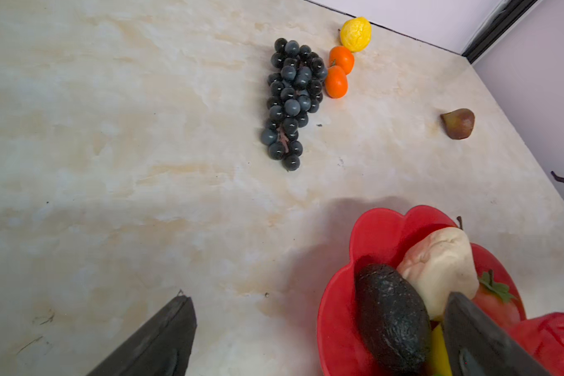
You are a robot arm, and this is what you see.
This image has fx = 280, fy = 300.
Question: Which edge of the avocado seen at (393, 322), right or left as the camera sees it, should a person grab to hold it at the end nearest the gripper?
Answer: left

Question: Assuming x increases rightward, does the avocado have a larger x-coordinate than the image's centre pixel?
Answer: yes

